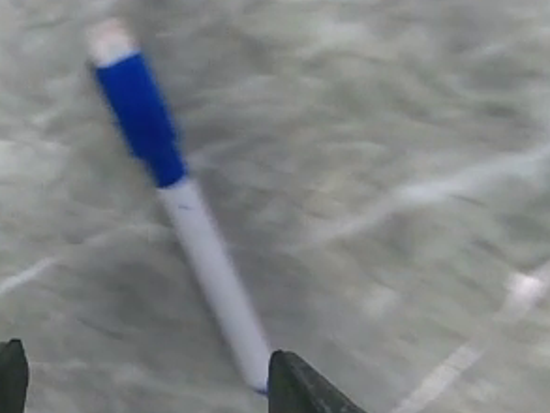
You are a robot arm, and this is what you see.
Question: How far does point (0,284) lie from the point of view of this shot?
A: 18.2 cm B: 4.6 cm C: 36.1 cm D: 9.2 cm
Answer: A: 18.2 cm

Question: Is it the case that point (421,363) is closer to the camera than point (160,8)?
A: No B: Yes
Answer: A: No

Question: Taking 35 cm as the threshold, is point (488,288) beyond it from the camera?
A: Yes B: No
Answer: B: No

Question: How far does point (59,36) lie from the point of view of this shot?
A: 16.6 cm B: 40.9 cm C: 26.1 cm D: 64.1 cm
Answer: A: 16.6 cm

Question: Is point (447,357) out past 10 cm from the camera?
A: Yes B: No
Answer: A: Yes

